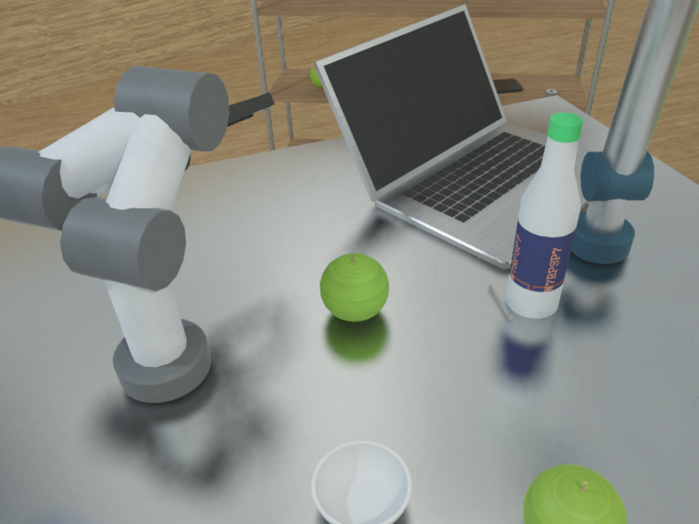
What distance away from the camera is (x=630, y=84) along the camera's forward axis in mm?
643

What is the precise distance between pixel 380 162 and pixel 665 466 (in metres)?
0.54

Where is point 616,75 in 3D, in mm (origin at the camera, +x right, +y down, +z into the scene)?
(1440, -1008, 3327)

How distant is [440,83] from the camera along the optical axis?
982 mm

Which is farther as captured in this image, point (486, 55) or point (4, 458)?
point (486, 55)

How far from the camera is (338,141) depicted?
1066mm

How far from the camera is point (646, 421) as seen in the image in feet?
1.93

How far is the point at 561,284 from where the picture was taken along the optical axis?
26.91 inches

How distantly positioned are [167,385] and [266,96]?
34.9cm

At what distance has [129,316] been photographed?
0.58 m

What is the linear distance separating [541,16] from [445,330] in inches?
39.01

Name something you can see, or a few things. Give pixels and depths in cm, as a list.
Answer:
- bowl [361,484]: 54.3 cm
- bottle [547,224]: 62.5 cm

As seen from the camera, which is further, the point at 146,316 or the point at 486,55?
the point at 486,55

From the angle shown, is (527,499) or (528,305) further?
(528,305)

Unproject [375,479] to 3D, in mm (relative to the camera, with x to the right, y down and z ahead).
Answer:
(23, 192, 545)

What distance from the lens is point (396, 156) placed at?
920 mm

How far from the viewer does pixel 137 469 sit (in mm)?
567

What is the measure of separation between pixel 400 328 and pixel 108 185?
34.7 centimetres
